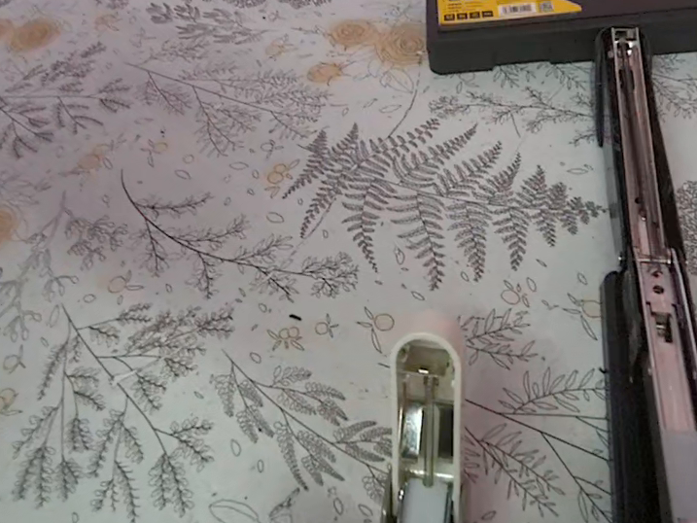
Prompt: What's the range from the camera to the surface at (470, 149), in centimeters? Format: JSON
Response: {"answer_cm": 34.0}

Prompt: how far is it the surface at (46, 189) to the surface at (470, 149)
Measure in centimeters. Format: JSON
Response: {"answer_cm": 24.0}

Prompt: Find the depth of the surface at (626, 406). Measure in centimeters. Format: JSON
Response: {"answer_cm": 24.0}

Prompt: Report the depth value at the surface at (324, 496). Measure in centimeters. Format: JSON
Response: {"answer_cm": 25.2}

